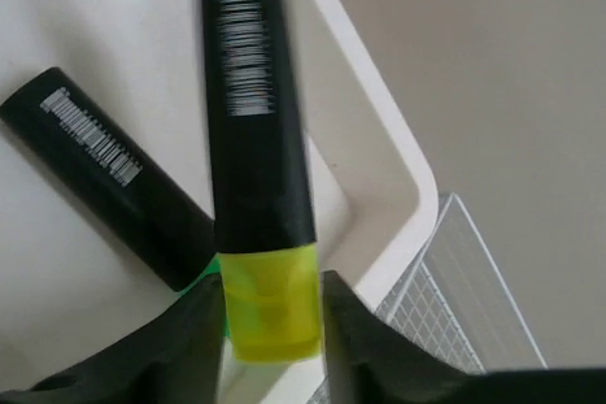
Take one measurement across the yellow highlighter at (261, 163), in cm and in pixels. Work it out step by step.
Actual size ≈ 2.4 cm
Opposite edges: (212, 169), (305, 158)
Apparent size = √((305 − 212)² + (169 − 158)²) = 94 px
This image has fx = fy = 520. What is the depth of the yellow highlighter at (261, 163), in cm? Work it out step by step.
Distance from the camera = focal length × actual size ÷ apparent size = 520 × 2.4 ÷ 94 = 13.3 cm
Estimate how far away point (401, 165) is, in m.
0.22
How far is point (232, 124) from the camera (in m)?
0.13
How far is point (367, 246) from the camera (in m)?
0.22
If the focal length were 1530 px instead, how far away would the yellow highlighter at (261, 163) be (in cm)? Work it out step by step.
Distance from the camera = focal length × actual size ÷ apparent size = 1530 × 2.4 ÷ 94 = 39.1 cm
